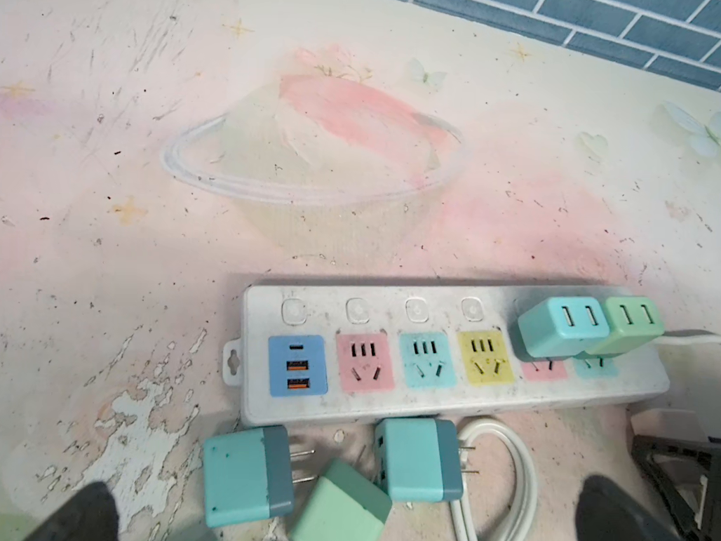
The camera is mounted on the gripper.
- After mirroring the image left-to-right, would the teal charger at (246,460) sit to the right or left of the teal plug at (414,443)?
= right
- For a grab at the centre of this view, which way should the robot correct to get the teal charger, right or left?
= left
